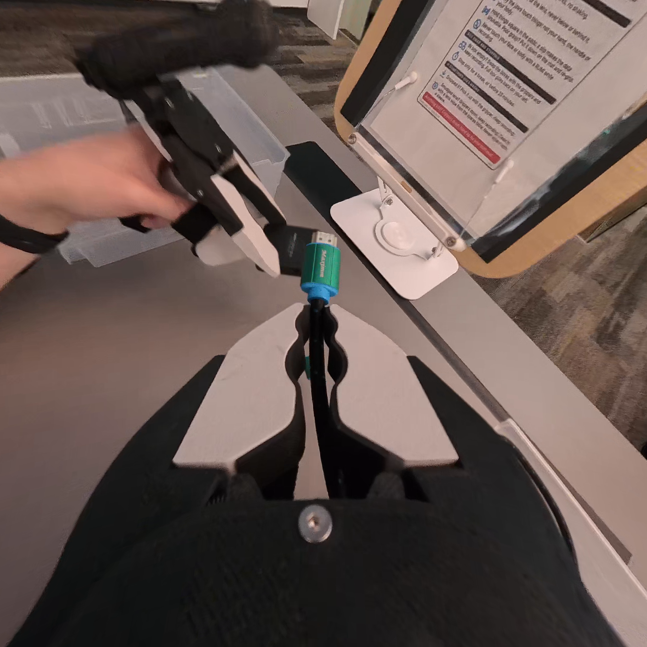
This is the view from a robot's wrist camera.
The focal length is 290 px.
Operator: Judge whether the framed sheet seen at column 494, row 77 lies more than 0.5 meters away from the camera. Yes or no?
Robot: no
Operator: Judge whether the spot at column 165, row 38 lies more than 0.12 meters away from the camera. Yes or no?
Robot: yes
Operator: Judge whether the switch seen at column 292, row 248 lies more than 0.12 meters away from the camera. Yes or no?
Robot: yes
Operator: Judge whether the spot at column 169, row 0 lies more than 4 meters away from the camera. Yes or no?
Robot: no
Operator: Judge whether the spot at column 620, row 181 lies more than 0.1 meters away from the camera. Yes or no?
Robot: yes
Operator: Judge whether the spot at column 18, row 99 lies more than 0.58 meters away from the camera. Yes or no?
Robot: no
